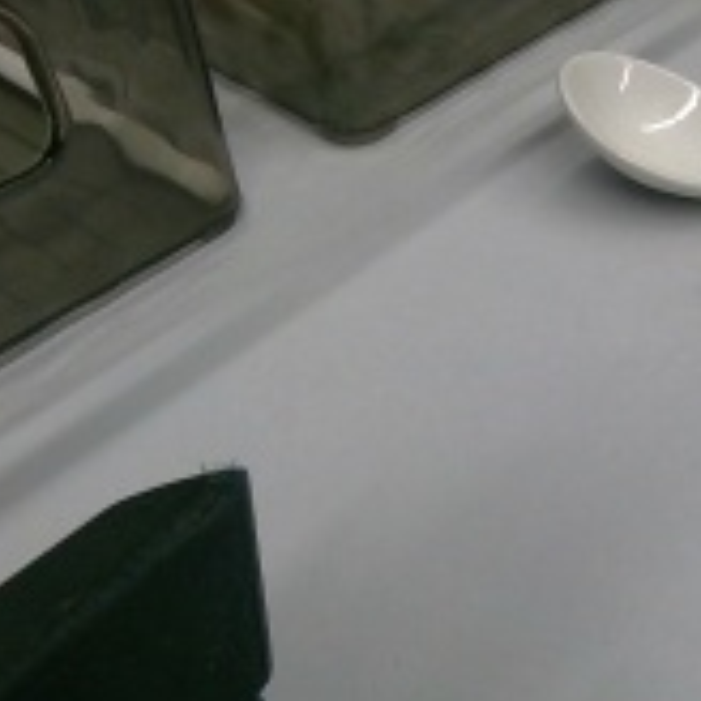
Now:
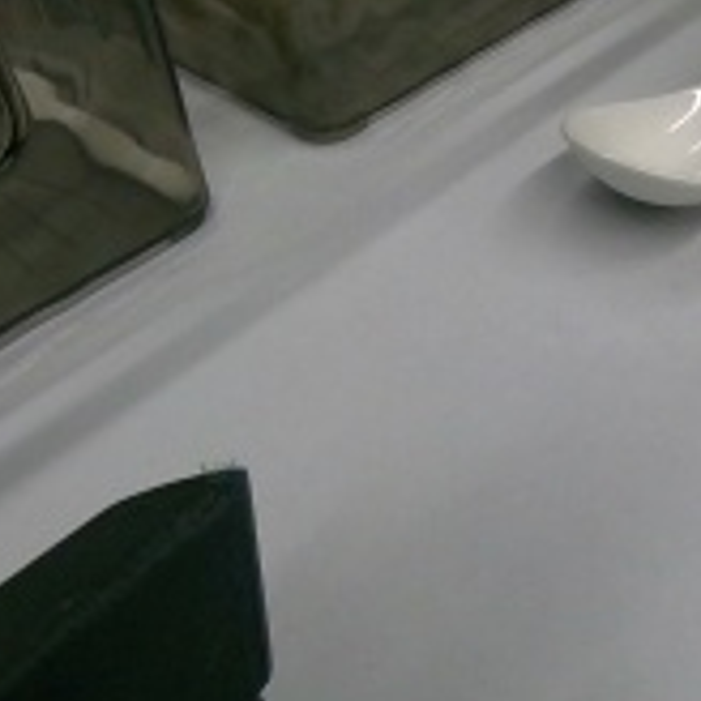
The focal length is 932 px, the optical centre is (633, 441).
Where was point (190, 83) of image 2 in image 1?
[224, 86]
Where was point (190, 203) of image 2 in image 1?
[221, 203]
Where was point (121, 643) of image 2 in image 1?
on the gripper
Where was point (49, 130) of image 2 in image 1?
[87, 132]
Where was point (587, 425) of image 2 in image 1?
[610, 426]
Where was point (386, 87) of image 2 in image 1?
[415, 91]
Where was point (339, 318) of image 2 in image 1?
[366, 318]
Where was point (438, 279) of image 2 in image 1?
[463, 281]
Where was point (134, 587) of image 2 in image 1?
on the gripper
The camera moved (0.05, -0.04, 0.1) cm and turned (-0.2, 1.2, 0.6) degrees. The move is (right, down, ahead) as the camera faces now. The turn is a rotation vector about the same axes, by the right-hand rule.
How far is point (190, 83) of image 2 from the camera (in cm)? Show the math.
Match in image 1: (224, 86)
Lens distortion: small
With the camera's turn undone = (224, 86) rotated by (0.2, -1.2, -0.6) degrees = (196, 83)
Shift in x = 196 - 190 = 6 px, too small to triangulate
Estimated depth ≈ 23.5 cm
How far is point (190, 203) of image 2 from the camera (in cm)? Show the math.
Match in image 1: (221, 203)
Lens distortion: small
With the camera's turn undone = (221, 203) rotated by (0.2, -1.2, -0.6) degrees = (195, 202)
Shift in x = 195 - 190 = 5 px, too small to triangulate
Estimated depth ≈ 19.8 cm
